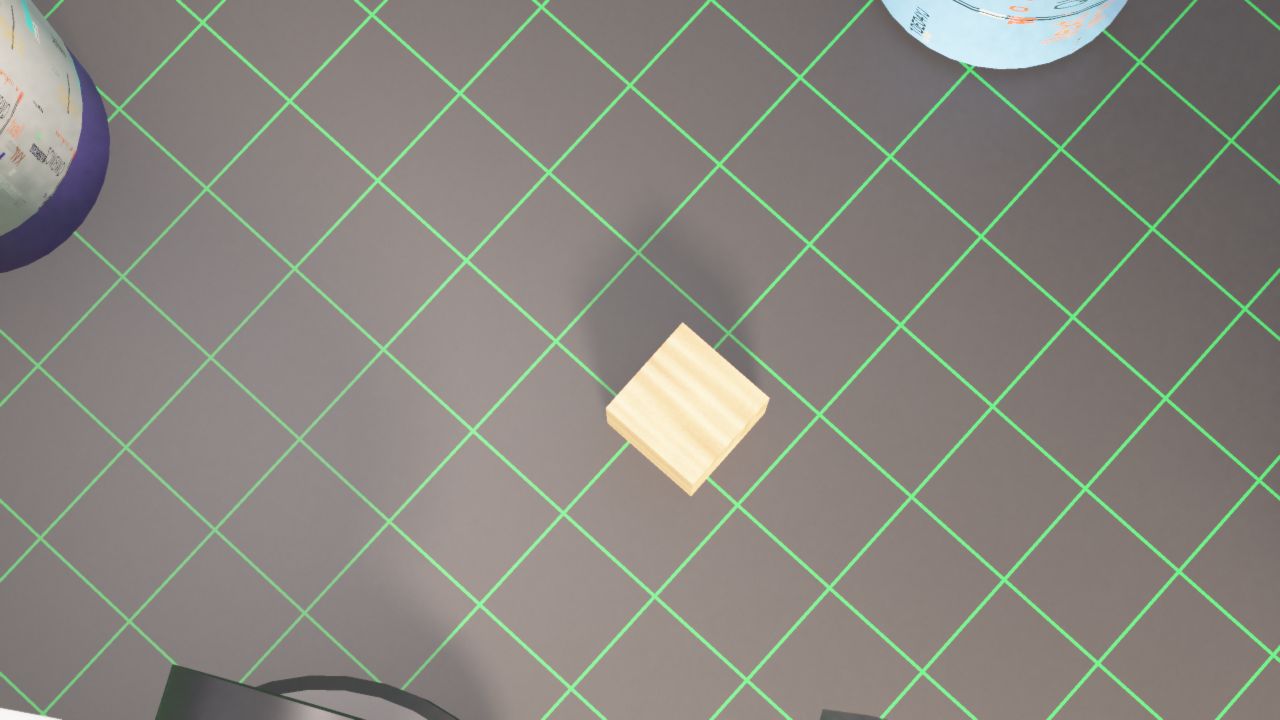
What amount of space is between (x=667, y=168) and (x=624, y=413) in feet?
0.27

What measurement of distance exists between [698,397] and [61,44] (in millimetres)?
198

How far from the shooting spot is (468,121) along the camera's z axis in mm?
797

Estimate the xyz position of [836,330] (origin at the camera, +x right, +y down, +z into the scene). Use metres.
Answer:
(0.056, -0.008, 0.787)

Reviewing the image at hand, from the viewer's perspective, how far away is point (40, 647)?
0.77 metres

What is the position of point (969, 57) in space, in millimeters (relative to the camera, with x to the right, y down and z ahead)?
(94, -87, 786)

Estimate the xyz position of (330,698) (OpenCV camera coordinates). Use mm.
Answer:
(-83, 91, 737)

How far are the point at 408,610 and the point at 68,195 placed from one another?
0.15 meters

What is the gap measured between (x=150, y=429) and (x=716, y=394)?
0.538ft

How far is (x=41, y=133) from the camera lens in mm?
717

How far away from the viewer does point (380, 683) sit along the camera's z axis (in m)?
0.74

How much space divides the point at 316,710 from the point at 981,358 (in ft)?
0.81

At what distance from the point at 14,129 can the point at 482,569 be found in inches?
7.21

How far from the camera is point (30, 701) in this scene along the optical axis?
0.77m

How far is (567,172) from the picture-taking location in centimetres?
79.4

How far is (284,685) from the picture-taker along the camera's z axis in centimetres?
74.0

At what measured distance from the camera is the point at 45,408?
2.573ft

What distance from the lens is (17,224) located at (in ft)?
2.46
